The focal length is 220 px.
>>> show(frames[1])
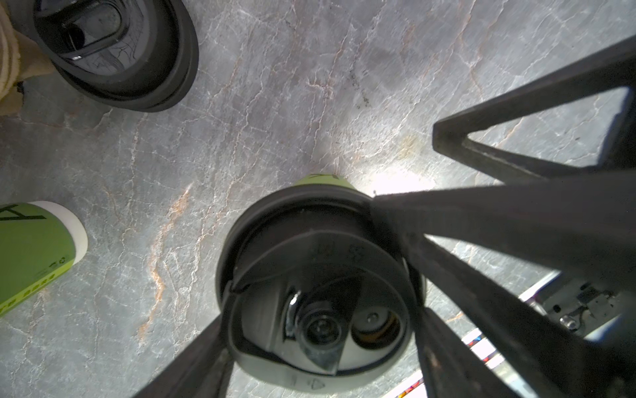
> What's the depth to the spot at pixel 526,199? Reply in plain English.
Close to 44 mm.
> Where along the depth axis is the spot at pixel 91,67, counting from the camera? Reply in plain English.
Around 138 mm.
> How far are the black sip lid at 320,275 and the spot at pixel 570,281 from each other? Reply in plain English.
It comes to 288 mm.
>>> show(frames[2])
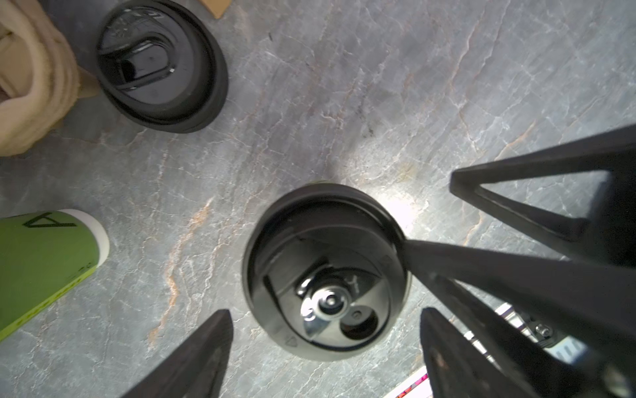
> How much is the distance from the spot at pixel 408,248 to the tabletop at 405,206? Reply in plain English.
Roughly 134 mm.
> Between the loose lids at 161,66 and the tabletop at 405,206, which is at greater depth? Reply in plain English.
The tabletop is further away.
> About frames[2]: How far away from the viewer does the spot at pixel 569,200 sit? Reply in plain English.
Around 233 mm.
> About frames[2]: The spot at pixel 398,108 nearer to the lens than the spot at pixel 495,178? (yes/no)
no
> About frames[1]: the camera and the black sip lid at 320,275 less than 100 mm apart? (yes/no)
yes
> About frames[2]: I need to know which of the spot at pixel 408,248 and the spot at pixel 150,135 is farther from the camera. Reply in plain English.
The farther one is the spot at pixel 150,135.
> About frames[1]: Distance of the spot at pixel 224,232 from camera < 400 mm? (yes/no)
yes
